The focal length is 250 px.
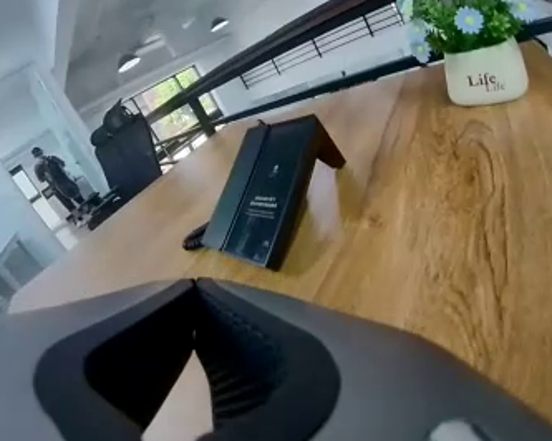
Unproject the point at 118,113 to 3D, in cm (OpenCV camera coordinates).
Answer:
(-95.5, -64.4, 123.0)

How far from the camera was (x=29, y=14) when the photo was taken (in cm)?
122.7

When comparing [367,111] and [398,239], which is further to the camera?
[367,111]

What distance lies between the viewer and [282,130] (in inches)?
12.97

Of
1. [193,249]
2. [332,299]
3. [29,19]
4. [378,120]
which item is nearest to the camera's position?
[332,299]

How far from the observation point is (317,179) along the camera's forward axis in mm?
389

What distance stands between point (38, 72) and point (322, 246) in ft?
11.477

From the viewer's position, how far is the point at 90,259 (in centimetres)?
50.8

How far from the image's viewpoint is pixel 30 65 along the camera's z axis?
5.180 ft

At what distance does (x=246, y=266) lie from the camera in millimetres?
310

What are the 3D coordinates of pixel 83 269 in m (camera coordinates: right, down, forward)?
(-0.432, 0.139, 0.478)

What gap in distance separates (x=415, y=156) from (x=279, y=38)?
25.00 inches

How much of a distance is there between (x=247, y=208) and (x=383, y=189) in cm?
16.5

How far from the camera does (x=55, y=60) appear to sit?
161.2 centimetres

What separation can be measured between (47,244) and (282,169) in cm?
304.7

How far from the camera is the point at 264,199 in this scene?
303 millimetres

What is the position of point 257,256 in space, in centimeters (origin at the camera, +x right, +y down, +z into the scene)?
(-1.9, 3.9, 28.0)

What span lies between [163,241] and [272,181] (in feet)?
0.856

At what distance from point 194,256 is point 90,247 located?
16.97 inches

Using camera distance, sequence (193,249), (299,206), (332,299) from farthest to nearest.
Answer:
(193,249)
(299,206)
(332,299)

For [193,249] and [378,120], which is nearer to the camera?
[193,249]

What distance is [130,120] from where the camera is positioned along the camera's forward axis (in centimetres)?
122.0

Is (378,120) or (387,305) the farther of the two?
(378,120)
